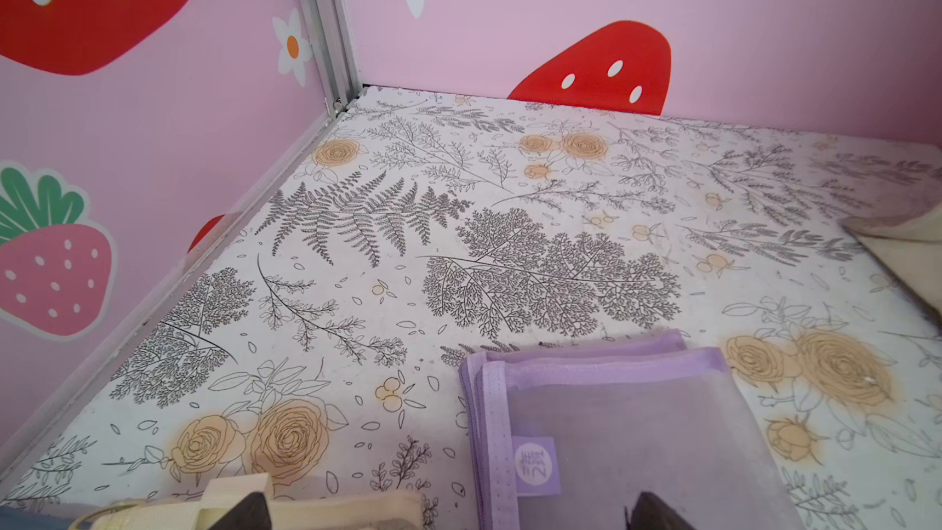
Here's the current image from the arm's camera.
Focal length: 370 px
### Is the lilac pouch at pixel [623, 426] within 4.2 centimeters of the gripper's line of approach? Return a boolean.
False

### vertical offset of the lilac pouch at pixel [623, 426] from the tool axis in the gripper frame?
Down 3.8 centimeters

